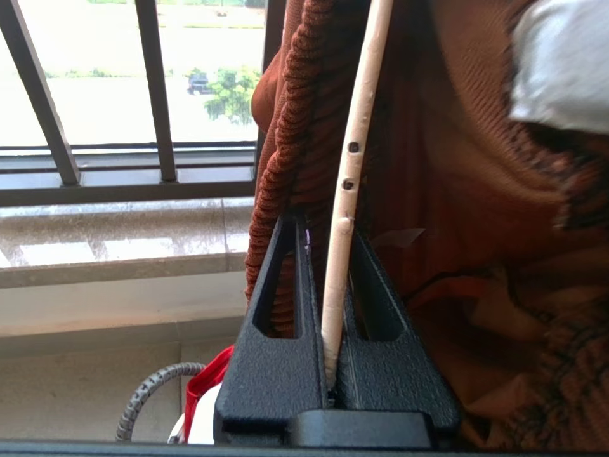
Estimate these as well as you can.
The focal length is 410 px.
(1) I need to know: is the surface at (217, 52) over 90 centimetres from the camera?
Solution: No.
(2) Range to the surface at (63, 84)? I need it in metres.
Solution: That's 0.467 metres.
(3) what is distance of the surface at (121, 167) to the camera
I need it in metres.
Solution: Approximately 0.559 metres.
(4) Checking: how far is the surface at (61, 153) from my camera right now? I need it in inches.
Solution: I'd say 19.2 inches.
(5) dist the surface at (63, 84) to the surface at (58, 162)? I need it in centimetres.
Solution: Roughly 9.5 centimetres.
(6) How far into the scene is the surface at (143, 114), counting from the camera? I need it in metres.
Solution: Roughly 0.524 metres from the viewpoint.
